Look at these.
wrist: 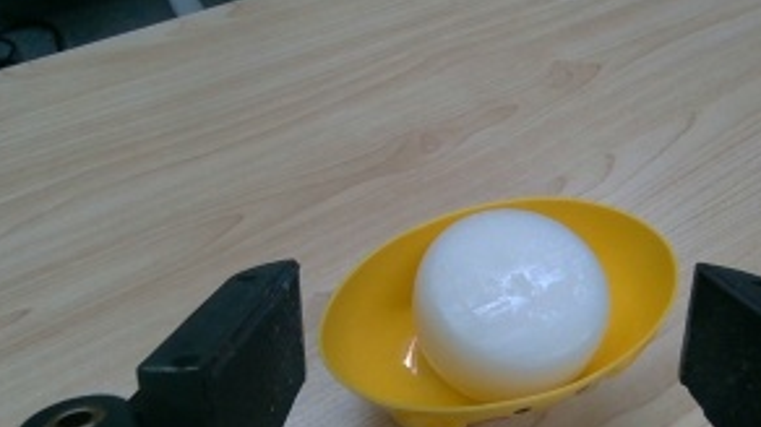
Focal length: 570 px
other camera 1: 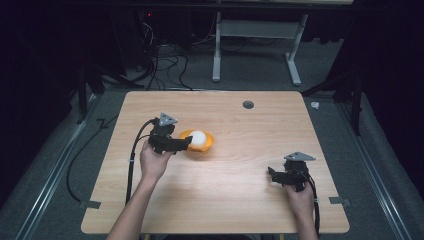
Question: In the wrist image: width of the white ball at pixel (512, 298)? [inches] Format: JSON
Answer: {"estimate_in": 2.5}

